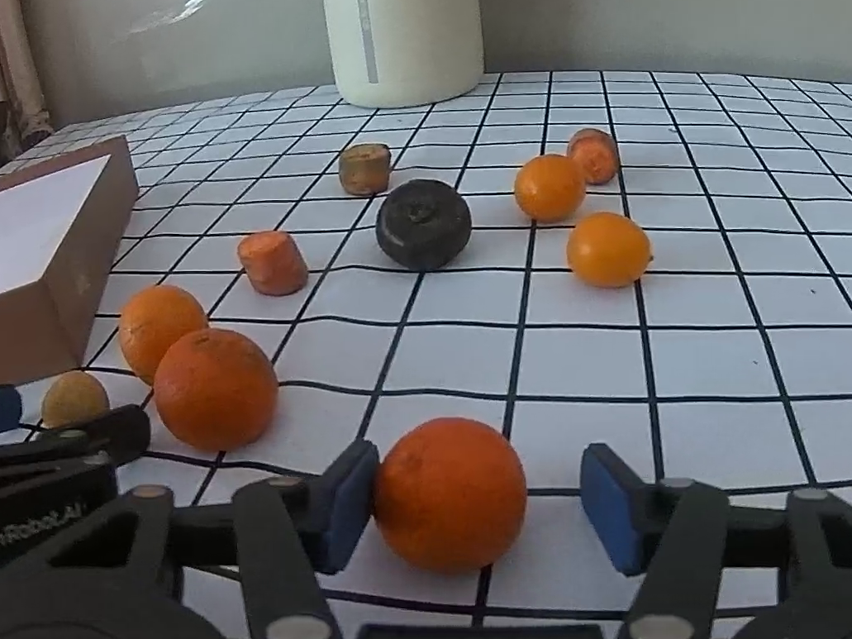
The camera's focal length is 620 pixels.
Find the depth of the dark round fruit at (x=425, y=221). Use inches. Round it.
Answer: Approx. 10 inches.
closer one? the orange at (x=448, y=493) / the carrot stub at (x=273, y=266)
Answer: The orange.
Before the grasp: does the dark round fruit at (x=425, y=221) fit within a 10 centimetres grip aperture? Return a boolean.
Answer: True
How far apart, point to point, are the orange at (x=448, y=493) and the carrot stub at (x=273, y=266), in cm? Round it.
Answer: Approx. 16 centimetres.
